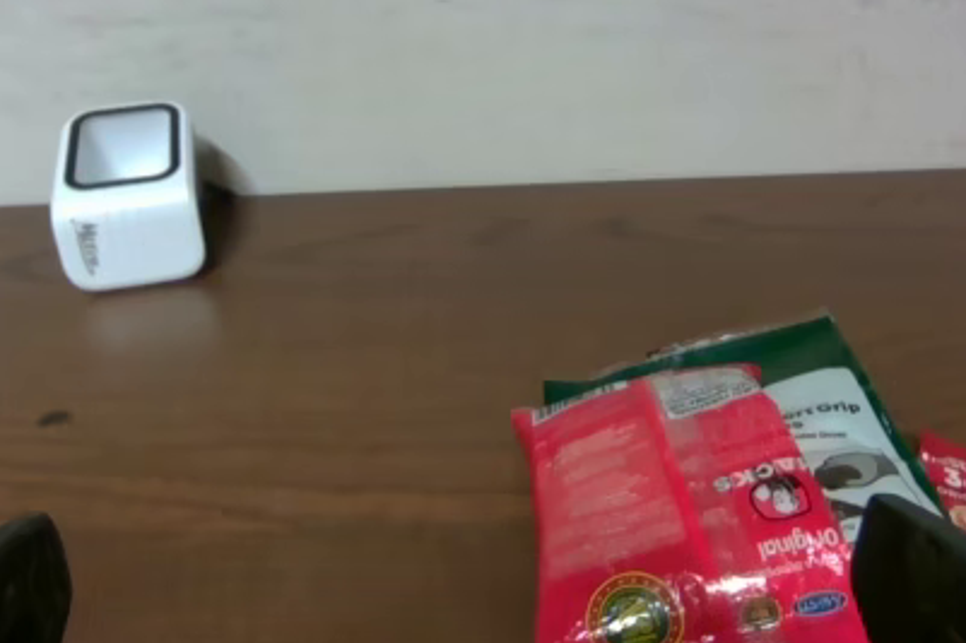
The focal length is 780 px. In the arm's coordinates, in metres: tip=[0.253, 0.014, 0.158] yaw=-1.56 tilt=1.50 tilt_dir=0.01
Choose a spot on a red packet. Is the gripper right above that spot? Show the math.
Red packet: at (959, 470)
Going straight down, the gripper lands: below the picture
Offset right in the picture ≈ 0.199 m
Offset up in the picture ≈ 0.176 m
Picture right, in the arm's axes = (cos(yaw), sin(yaw)) = (cos(-1.56), sin(-1.56)) = (0.011, -1.000)
Picture up, in the arm's axes = (-sin(yaw), cos(yaw)) = (1.000, 0.011)
Move = offset right * picture right + offset up * picture up = 0.199 * (0.011, -1.000) + 0.176 * (1.000, 0.011) = (0.178, -0.197) m
Goal = tip + move = (0.253, 0.014) + (0.178, -0.197) = (0.431, -0.183) m
Length of the move = sqrt(0.178^2 + (-0.197)^2) = 0.266 m
Lined up (within 0.02 m)? 0.266 >= 0.02, so no
